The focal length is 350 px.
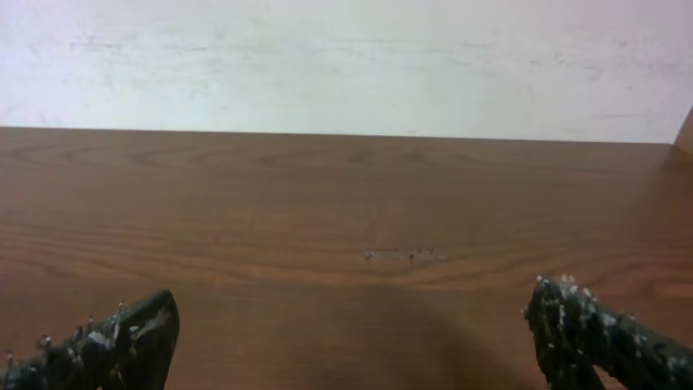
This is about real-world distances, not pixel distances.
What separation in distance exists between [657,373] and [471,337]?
9.24 inches

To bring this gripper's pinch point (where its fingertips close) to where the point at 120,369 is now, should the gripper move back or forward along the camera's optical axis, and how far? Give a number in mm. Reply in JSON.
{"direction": "back", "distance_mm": 21}

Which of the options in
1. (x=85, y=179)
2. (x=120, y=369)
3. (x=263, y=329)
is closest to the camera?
(x=120, y=369)

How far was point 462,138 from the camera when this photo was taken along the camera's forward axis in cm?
60.2

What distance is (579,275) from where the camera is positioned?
1.085ft

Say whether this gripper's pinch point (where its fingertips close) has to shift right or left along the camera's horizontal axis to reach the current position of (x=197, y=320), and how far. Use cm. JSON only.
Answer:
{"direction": "left", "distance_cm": 11.8}

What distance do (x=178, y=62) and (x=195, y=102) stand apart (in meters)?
0.066

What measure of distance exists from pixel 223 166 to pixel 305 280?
258 millimetres

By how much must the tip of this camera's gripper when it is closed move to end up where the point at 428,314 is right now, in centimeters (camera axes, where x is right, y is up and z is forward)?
(7.1, -6.6, 19.7)

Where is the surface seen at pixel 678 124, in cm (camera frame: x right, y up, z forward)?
(55.9, 11.6, 58.1)

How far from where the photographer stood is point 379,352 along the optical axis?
26.2cm

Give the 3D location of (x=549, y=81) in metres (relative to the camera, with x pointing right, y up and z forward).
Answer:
(0.326, 0.177, 0.552)

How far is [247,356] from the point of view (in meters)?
0.258

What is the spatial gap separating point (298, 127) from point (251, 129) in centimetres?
8.1

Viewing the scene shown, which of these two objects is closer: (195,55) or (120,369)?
(120,369)

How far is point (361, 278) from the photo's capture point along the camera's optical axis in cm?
32.6

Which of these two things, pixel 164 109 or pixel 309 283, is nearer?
pixel 309 283

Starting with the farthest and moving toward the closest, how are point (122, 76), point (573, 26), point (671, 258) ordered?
point (122, 76) > point (573, 26) > point (671, 258)

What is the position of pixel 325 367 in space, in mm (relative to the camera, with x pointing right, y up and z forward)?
(-13, -125, 252)

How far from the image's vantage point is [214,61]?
1.809 ft

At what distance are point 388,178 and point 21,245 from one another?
419 millimetres

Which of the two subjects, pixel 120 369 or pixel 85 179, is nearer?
pixel 120 369

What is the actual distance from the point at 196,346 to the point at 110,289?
10.9 centimetres

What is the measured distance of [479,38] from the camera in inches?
20.59

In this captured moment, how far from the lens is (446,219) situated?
40.5cm

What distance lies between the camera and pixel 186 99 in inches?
22.95

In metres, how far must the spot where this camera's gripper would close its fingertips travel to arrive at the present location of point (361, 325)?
0.201
